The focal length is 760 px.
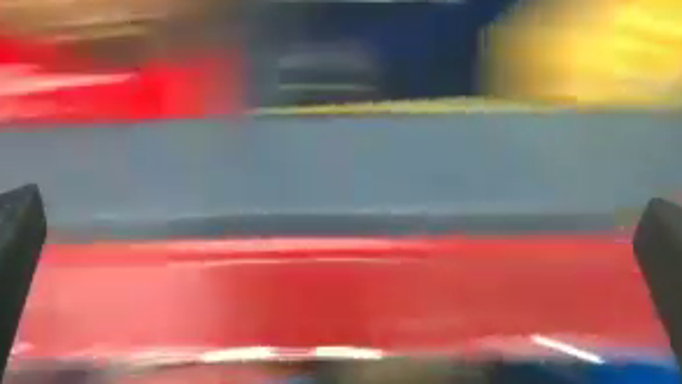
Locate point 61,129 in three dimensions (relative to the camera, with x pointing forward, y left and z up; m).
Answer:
(0.272, 0.100, 0.022)

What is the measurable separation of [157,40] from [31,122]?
6.0cm

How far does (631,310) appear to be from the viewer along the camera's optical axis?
0.851 ft

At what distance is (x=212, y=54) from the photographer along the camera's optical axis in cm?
25.7

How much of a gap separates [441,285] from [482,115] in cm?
6.7

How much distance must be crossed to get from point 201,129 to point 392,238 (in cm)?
7.9

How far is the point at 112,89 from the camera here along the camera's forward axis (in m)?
0.26

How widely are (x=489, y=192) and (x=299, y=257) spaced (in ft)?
0.22

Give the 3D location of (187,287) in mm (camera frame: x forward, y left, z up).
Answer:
(247, 50, -31)

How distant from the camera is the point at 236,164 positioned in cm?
26.3

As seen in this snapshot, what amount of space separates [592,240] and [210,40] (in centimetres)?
13.8

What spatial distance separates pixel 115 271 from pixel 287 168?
0.07 m

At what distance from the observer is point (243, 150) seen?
0.877ft

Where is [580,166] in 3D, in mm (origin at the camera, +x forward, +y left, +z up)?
(267, -80, 8)

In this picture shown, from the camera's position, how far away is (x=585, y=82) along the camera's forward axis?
0.910 feet

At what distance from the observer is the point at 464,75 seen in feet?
0.89

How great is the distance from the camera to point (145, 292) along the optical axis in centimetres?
24.6

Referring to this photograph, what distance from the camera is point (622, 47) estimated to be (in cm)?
26.8
